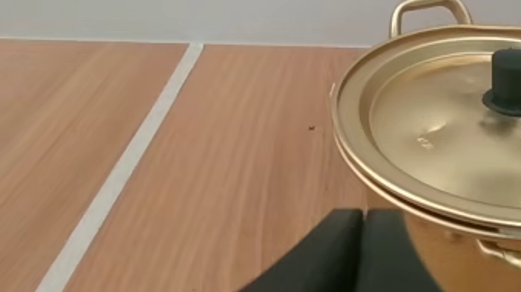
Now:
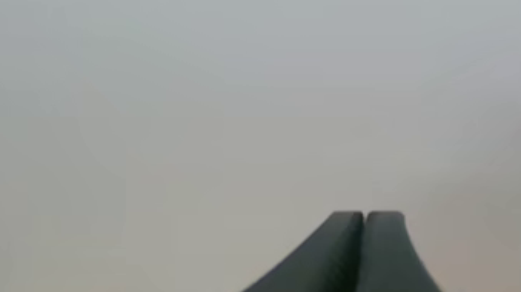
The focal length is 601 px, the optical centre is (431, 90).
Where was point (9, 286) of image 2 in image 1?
out of view
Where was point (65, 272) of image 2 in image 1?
out of view
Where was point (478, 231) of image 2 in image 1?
out of view
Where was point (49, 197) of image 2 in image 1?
out of view
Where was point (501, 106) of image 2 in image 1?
out of view
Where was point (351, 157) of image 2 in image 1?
out of view
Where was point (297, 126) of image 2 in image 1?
out of view
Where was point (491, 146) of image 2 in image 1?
out of view
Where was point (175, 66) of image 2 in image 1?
out of view
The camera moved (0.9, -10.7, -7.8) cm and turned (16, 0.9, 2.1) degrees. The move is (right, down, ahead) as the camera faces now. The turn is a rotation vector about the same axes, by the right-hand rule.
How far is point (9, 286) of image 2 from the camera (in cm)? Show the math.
Same point in image 1: out of view, so can't triangulate
Estimated depth ≈ 53.1 cm
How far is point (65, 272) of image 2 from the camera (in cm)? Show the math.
Same point in image 1: out of view, so can't triangulate
Estimated depth ≈ 53.2 cm
